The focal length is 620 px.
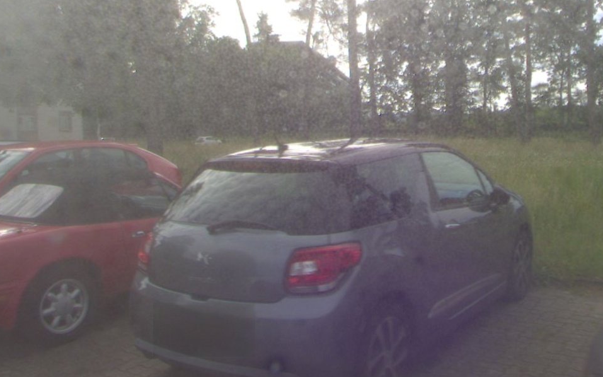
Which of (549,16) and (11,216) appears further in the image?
(549,16)

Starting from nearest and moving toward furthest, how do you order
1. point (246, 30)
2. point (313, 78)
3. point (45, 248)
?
point (45, 248)
point (246, 30)
point (313, 78)

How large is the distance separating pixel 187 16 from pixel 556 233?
1282cm

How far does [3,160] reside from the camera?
7.47 metres

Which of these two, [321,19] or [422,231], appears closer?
[422,231]

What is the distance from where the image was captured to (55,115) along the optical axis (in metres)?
69.0

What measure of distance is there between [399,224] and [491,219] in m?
1.47

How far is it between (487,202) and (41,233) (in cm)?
334

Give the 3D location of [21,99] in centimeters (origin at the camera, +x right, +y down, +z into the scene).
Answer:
(-645, -201, 1507)

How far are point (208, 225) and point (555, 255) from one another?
4222 mm

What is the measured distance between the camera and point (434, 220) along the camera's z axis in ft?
12.8

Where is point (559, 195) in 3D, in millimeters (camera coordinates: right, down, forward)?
(3870, 115, 8957)

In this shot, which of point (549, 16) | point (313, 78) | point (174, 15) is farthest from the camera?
point (313, 78)

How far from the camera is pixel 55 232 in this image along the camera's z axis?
16.0 ft

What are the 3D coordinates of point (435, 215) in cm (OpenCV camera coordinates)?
(88, 17, 397)

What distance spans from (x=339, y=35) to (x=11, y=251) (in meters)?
57.6

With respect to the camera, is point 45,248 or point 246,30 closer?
point 45,248

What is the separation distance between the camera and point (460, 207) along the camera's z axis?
444 cm

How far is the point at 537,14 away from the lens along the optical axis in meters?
52.4

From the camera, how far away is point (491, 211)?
4.74m

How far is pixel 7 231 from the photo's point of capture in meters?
4.83

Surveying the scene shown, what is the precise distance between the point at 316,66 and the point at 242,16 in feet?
48.9

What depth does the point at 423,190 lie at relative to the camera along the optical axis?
3.94m
